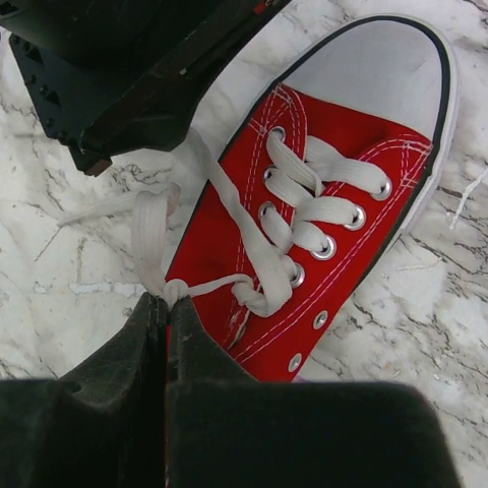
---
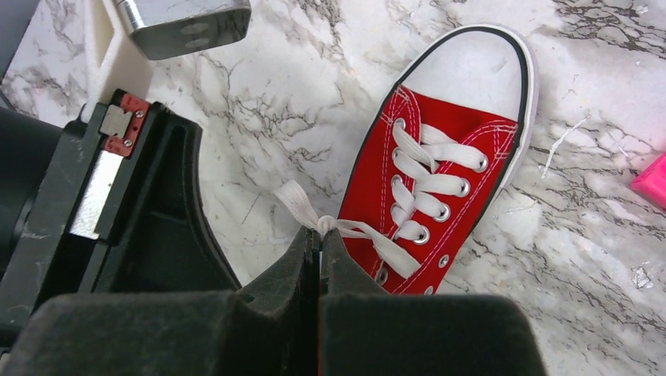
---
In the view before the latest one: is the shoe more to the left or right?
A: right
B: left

A

